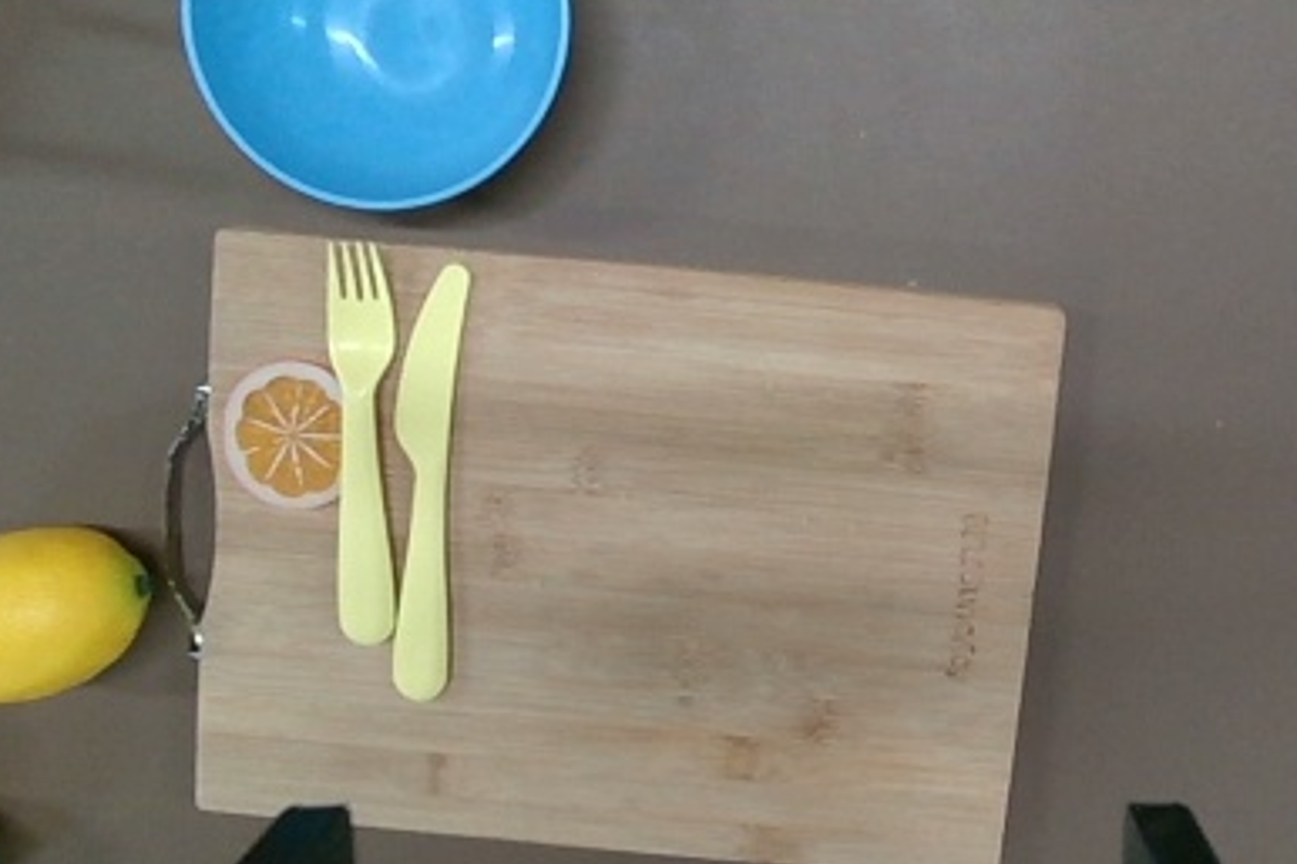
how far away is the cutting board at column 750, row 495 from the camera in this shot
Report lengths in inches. Roughly 20.0 inches
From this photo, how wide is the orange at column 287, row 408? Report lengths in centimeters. Roughly 4.4 centimeters
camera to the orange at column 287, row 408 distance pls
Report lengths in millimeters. Roughly 498 millimeters
